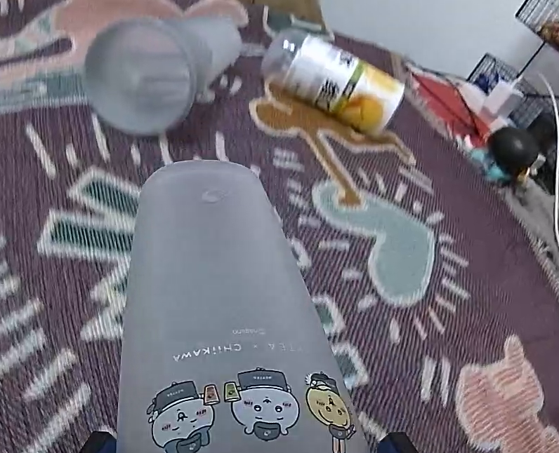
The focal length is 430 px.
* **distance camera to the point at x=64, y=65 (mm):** 327
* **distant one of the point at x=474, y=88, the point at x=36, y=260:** point at x=474, y=88
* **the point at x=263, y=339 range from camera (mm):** 122
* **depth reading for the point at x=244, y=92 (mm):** 388
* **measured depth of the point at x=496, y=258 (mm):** 378
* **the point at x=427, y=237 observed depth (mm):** 349
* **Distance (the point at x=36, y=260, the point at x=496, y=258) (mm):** 378
